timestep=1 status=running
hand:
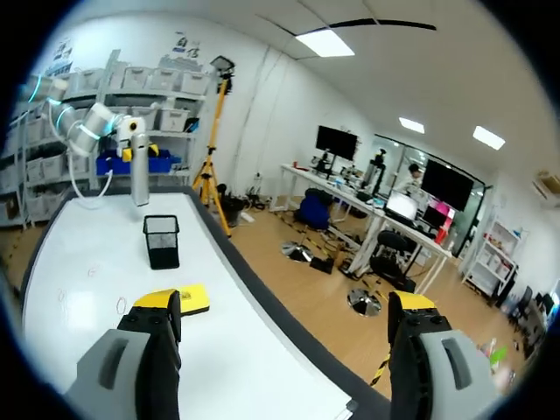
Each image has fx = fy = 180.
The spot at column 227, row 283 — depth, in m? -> 0.37
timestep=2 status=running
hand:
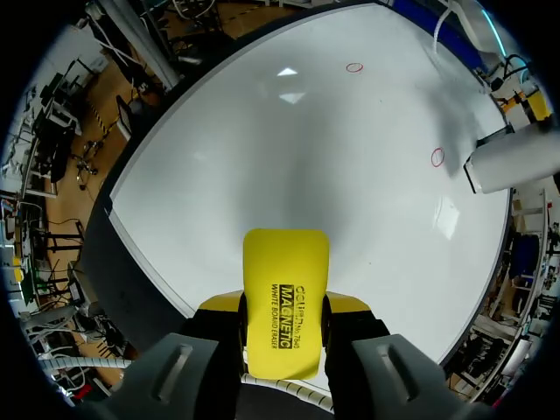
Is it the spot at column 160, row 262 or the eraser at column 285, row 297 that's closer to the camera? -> eraser at column 285, row 297
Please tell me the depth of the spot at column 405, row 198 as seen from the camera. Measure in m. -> 0.17
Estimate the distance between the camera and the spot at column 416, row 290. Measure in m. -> 0.16
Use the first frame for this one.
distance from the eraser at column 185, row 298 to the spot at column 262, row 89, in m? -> 2.97
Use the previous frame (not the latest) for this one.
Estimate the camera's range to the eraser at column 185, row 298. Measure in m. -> 0.27
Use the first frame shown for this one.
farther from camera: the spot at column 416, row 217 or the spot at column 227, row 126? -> spot at column 227, row 126
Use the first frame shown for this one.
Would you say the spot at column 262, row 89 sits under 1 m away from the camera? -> no
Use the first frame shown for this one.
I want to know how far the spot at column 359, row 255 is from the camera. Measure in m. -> 1.77
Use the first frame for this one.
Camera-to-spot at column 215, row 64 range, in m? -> 1.23
